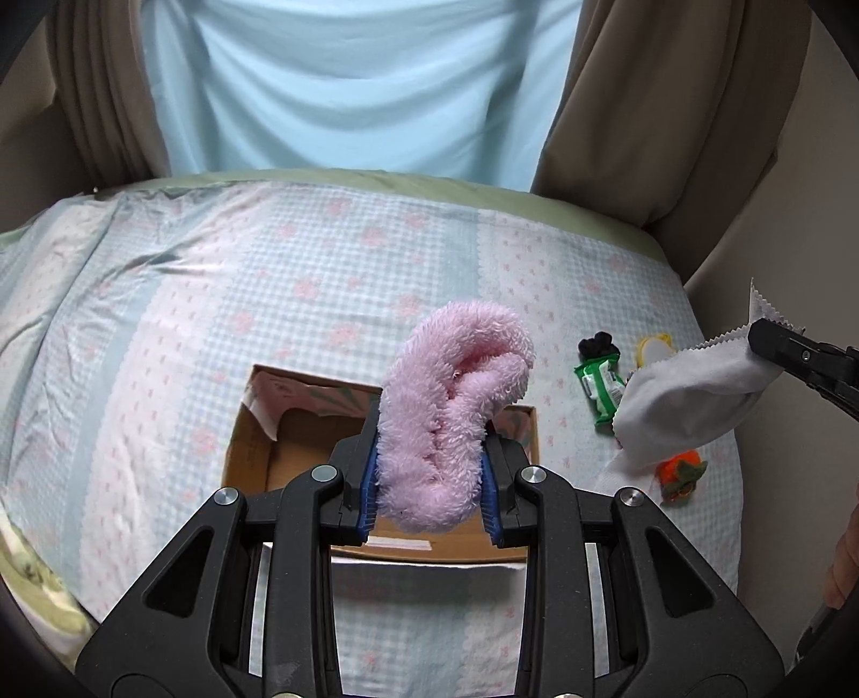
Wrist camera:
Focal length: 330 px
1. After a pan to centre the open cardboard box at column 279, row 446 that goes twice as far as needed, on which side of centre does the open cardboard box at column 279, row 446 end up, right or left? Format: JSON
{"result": "right"}
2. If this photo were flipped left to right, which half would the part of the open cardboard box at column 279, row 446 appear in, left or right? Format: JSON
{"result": "right"}
